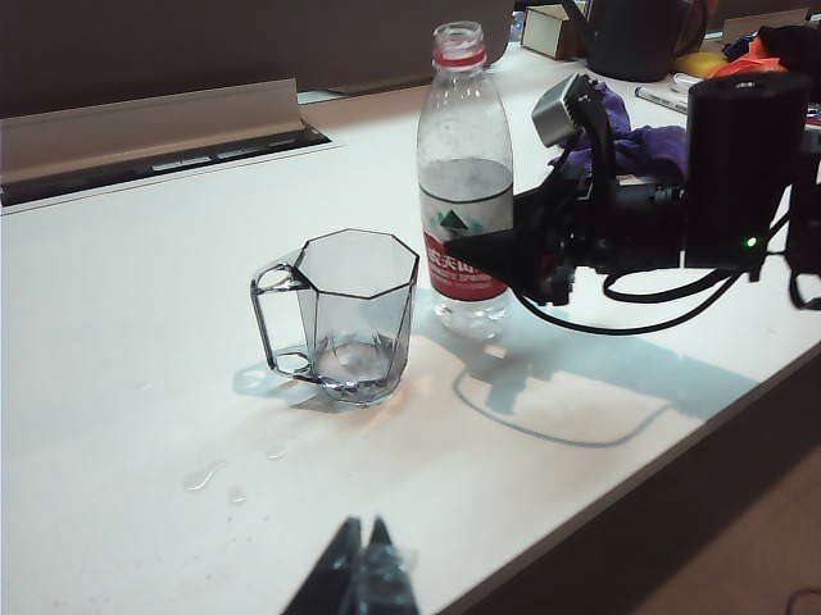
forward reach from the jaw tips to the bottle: 30.4 cm
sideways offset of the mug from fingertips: left 3.4 cm
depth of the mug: 34.8 cm
